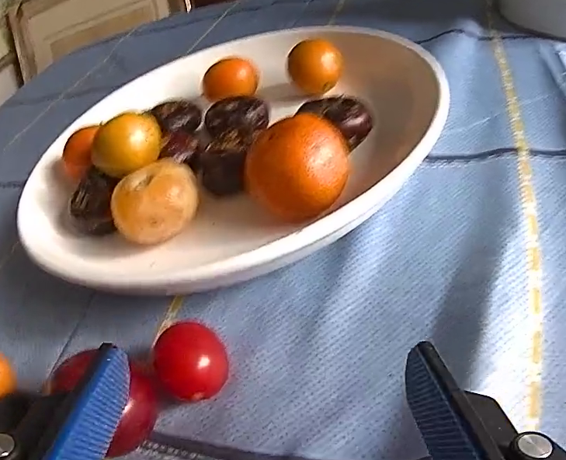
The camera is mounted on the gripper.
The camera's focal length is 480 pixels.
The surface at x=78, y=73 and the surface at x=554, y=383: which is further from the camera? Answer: the surface at x=78, y=73
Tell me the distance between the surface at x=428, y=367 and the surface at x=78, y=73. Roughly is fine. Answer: 23 inches
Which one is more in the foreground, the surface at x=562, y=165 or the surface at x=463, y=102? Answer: the surface at x=562, y=165
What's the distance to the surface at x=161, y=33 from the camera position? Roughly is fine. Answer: 23 inches
